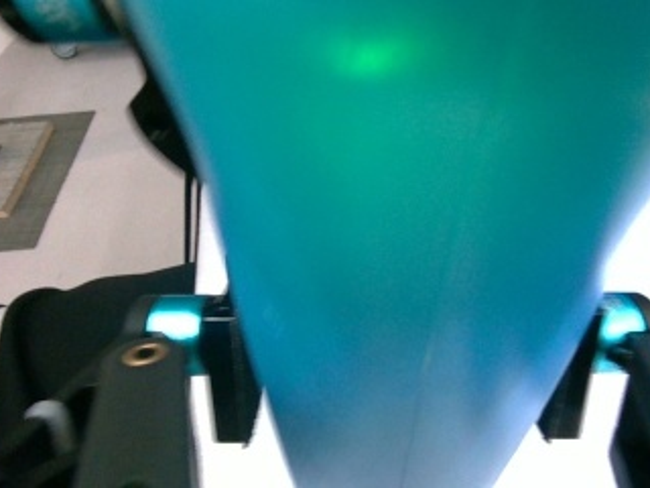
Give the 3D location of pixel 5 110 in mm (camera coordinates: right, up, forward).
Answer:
(-1100, 458, 1530)

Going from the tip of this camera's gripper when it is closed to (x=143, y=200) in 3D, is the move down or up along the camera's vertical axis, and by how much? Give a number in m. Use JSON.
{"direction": "up", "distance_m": 0.125}

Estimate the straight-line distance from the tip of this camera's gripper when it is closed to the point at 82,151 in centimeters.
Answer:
148.4

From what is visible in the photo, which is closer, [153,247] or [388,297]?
[388,297]

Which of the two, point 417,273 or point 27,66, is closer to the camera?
point 417,273

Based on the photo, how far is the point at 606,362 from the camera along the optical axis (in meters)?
0.077

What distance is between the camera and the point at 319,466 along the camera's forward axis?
0.284ft

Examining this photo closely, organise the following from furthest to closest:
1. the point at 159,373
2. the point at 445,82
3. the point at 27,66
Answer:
1. the point at 27,66
2. the point at 159,373
3. the point at 445,82

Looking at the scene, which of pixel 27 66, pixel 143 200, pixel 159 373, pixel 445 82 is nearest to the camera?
pixel 445 82

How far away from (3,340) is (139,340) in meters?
0.345

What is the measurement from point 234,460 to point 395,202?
184 millimetres

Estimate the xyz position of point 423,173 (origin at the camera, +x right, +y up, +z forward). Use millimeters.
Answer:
(10, 7, 46)

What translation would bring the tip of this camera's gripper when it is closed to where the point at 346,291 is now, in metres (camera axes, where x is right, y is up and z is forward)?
(-0.009, 0.000, -0.055)

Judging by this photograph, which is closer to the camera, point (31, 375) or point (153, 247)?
point (31, 375)

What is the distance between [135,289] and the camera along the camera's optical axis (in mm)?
386

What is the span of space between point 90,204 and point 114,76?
0.675m

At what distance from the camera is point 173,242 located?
3.602 feet

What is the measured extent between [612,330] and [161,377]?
0.246 ft

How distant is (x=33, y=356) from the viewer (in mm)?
337

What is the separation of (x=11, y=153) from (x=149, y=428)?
5.284 ft

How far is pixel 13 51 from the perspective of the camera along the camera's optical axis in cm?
179.5

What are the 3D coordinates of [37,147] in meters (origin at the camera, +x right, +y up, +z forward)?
(-0.878, 0.296, 1.360)

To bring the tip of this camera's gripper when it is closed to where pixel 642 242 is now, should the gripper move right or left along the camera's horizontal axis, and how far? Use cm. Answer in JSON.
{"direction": "right", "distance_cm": 17.6}

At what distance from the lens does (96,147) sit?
1369 mm

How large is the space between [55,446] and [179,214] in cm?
115.0

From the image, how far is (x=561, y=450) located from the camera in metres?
0.188

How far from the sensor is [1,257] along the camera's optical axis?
3.620 feet
